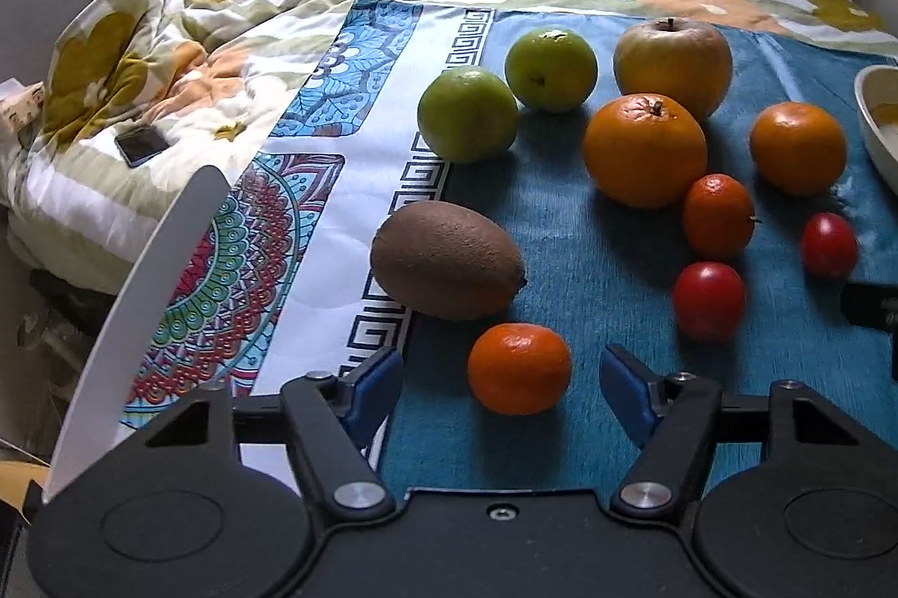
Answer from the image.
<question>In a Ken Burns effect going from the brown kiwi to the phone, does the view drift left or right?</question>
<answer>left</answer>
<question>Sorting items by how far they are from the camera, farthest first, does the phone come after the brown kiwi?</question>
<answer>no</answer>
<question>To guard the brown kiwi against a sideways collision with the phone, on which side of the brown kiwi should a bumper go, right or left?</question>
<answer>left</answer>
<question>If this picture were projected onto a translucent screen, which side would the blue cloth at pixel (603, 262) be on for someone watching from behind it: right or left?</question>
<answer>left</answer>
